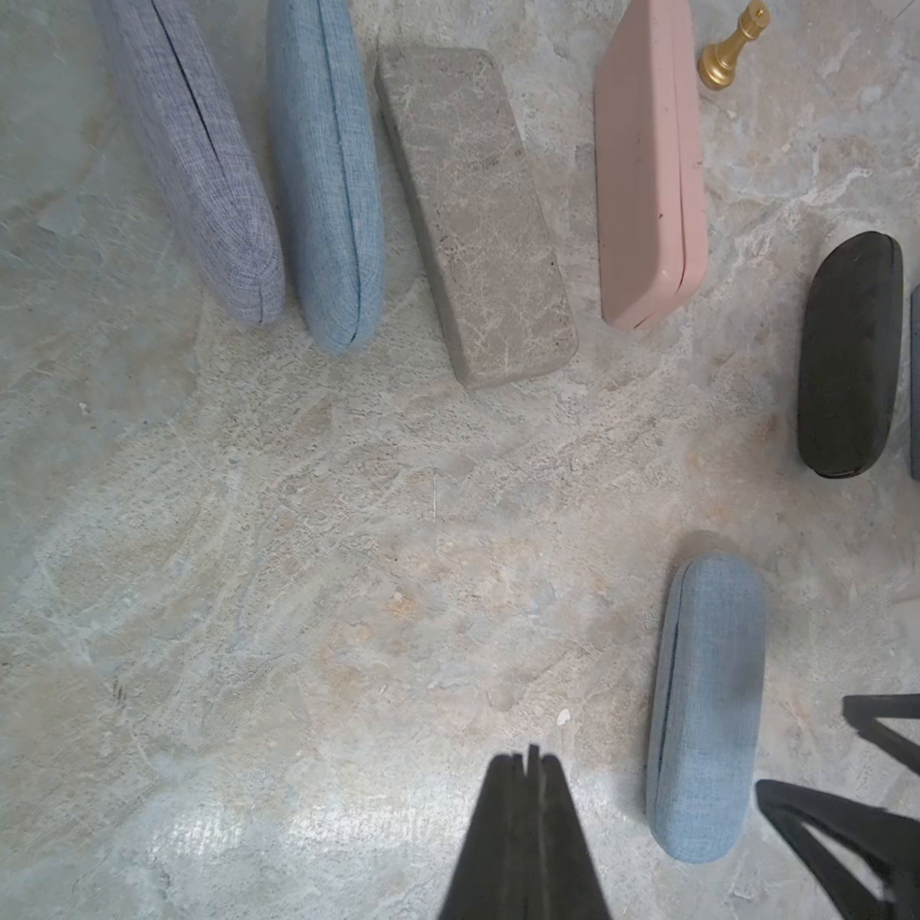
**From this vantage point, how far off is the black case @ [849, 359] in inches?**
13.4in

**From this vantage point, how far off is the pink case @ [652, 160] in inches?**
10.4in

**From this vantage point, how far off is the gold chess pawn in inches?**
14.0in

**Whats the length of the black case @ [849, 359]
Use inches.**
6.3in

